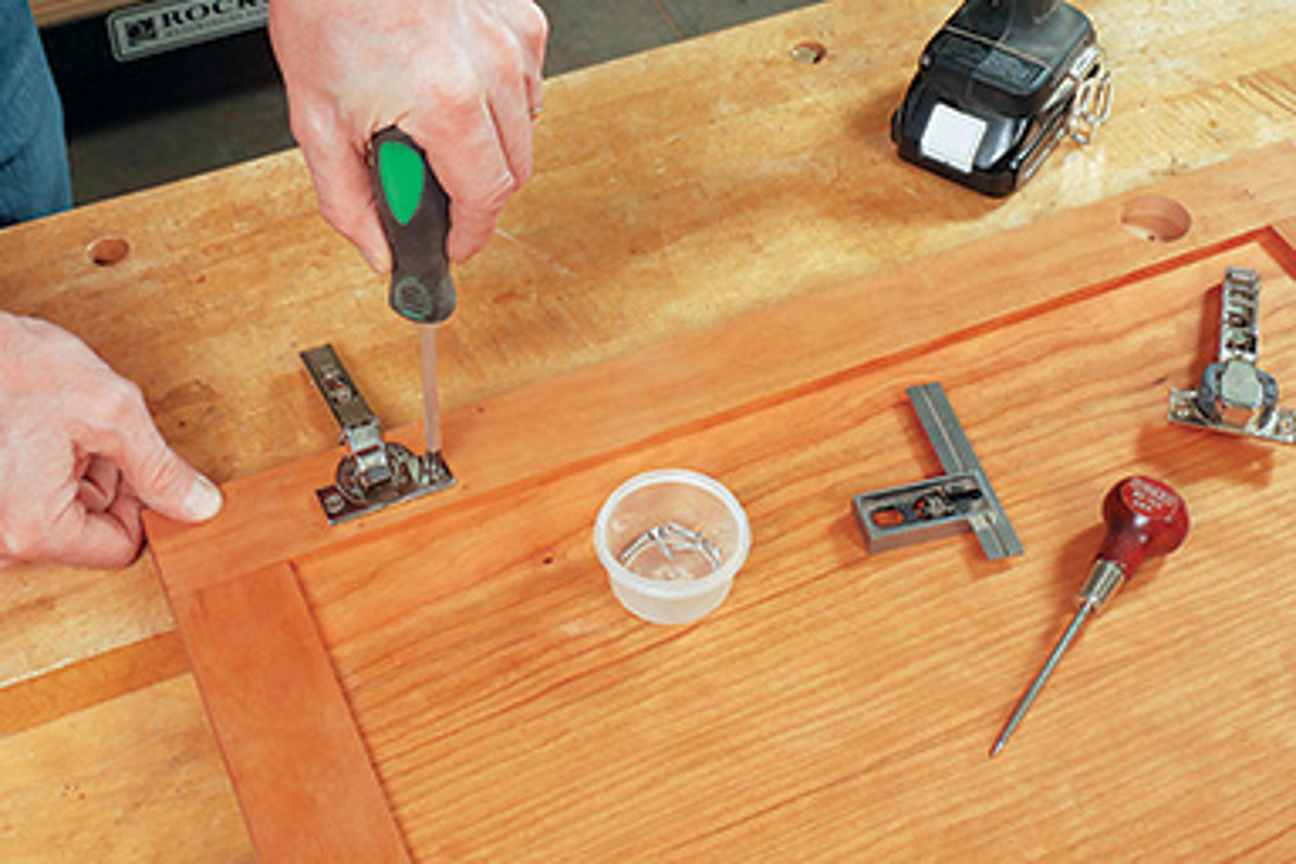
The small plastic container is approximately 0.072 m in width.
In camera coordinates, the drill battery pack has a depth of 1.346 m.
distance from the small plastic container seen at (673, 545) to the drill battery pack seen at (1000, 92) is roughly 0.317 m
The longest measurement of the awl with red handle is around 0.146 m.
